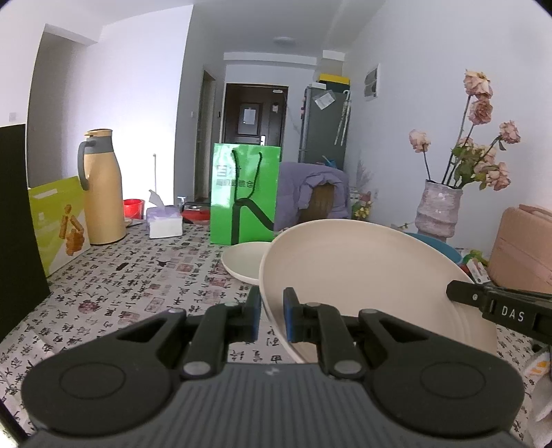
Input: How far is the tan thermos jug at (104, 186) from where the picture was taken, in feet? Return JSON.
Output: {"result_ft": 2.0}
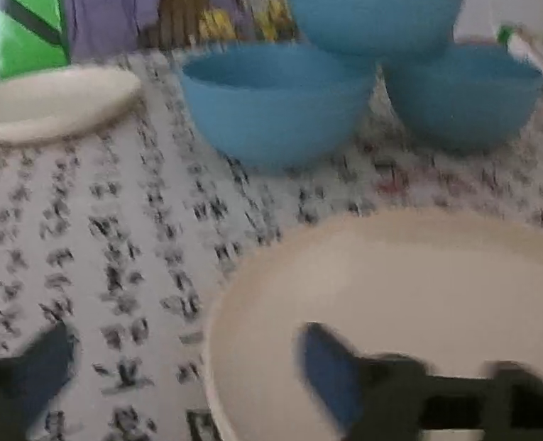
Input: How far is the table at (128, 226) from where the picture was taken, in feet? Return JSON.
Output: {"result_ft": 1.1}
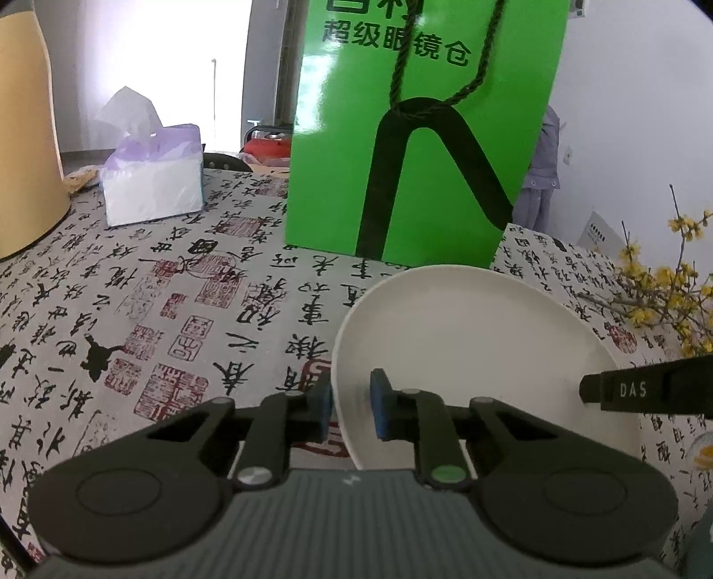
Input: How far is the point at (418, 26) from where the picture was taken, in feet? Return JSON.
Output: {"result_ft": 0.5}
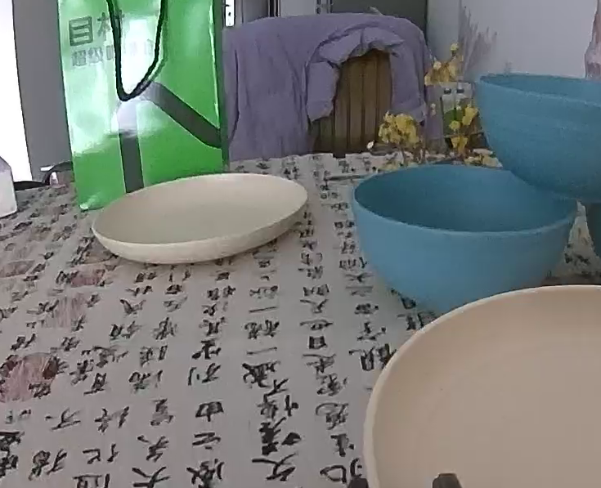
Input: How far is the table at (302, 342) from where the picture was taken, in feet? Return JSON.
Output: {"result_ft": 1.3}
